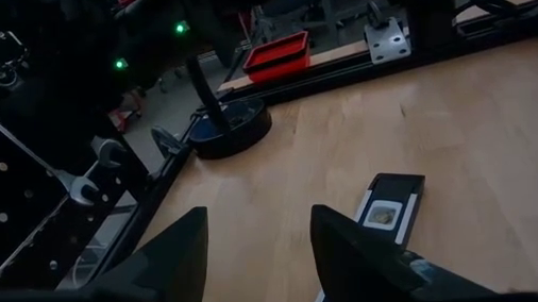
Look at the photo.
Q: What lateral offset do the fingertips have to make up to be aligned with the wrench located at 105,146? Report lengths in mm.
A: left by 165 mm
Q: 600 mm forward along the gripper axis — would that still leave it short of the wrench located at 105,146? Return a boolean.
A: false
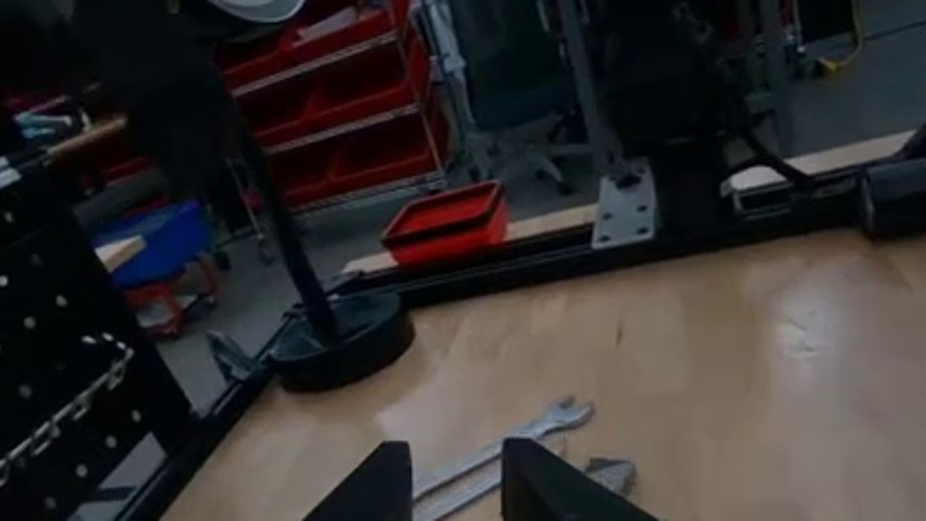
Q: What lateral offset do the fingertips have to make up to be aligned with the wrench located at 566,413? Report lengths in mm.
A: right by 96 mm
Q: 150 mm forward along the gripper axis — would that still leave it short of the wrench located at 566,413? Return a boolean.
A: true
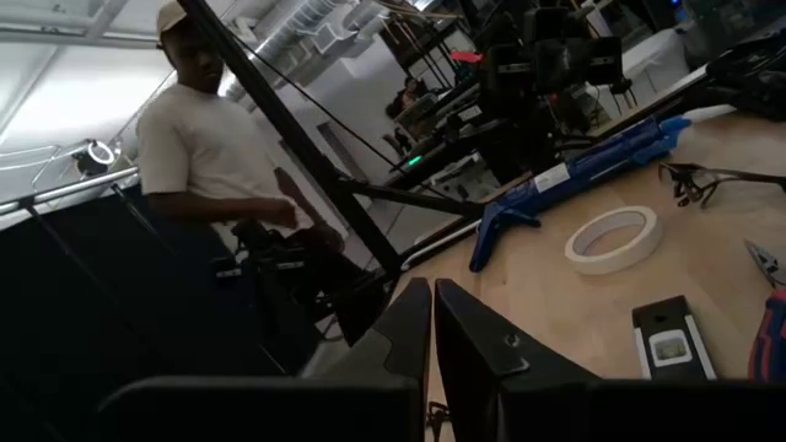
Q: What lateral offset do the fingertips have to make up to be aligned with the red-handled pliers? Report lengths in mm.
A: right by 195 mm
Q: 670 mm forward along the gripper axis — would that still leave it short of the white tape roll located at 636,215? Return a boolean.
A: false
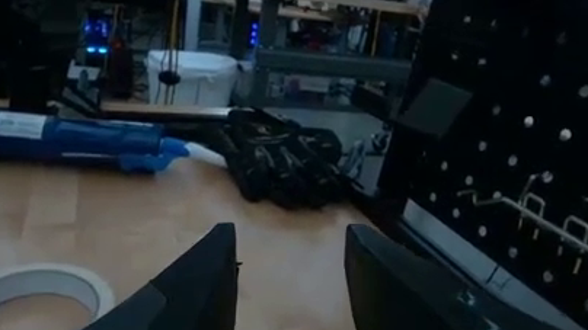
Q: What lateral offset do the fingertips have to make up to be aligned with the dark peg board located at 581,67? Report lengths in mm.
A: right by 222 mm
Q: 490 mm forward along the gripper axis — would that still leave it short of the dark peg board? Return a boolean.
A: false
